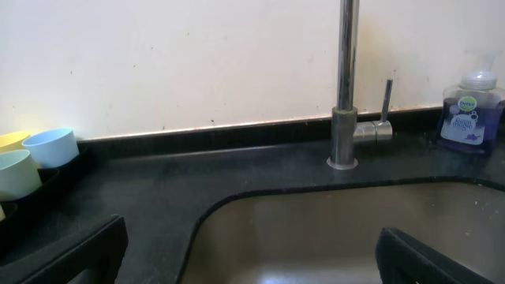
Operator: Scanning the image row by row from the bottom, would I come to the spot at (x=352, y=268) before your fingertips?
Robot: yes
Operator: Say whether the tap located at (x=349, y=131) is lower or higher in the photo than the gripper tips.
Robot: higher
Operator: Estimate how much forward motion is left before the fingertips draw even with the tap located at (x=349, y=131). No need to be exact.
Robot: approximately 0.29m
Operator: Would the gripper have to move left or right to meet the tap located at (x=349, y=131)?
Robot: right
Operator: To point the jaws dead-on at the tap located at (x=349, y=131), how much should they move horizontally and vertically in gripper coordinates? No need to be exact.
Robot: right by 0.15m / down by 0.09m
